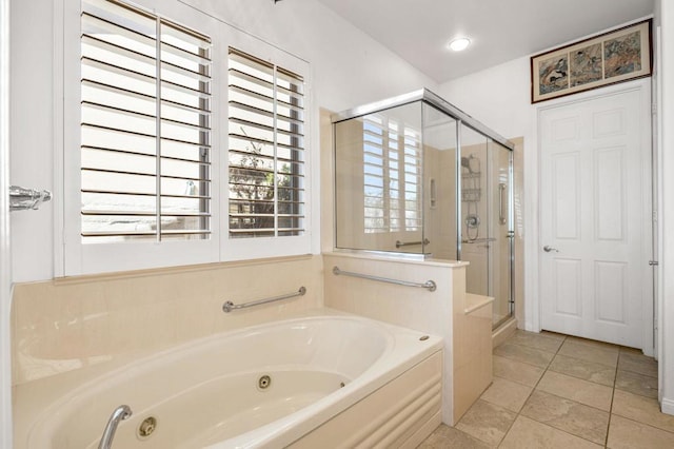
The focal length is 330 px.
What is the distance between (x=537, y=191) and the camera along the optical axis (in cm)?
315

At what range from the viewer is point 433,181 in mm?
2211

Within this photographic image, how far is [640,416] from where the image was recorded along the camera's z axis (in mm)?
1812

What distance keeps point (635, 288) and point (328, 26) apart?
325cm

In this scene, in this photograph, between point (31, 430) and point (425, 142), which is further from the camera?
point (425, 142)

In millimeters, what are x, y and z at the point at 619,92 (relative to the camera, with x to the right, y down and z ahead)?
(2386, -1115, 2770)

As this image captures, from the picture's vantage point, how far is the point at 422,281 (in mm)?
1892

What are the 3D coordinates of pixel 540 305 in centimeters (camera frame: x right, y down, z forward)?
(198, 78, 318)

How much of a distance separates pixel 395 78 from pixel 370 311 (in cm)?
219

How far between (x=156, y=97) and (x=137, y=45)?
9.8 inches

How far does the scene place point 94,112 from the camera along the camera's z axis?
4.75 feet

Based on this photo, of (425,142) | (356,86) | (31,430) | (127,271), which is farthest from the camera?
(356,86)

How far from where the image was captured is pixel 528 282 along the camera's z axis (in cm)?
322

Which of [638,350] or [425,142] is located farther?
[638,350]

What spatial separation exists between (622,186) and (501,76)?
1.51m

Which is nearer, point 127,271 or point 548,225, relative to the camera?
point 127,271

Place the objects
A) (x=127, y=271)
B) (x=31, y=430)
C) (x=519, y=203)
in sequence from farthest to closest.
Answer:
(x=519, y=203), (x=127, y=271), (x=31, y=430)

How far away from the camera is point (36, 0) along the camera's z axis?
4.29 feet

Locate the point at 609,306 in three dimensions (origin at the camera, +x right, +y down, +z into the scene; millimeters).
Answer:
(2355, 706, 2840)

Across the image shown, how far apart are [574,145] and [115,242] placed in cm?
360

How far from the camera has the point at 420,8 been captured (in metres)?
2.46

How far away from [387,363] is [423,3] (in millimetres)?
2458

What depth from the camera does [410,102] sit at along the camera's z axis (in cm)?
208
